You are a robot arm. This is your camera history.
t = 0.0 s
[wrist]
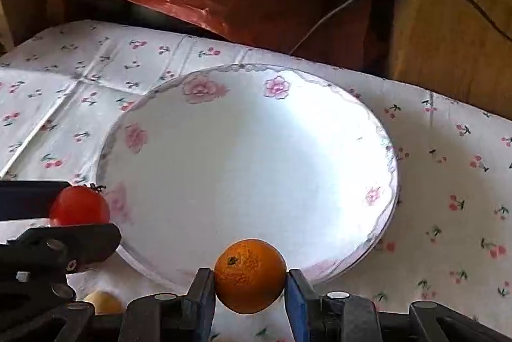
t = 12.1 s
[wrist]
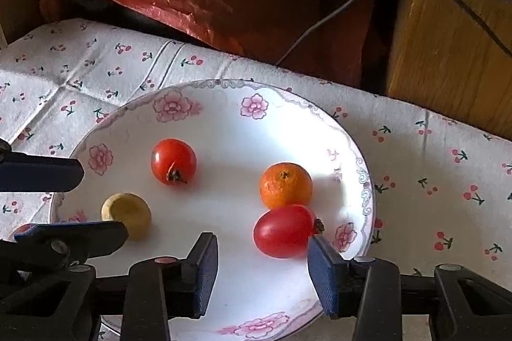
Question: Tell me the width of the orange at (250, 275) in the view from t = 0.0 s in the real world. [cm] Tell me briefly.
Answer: roughly 2.8 centimeters

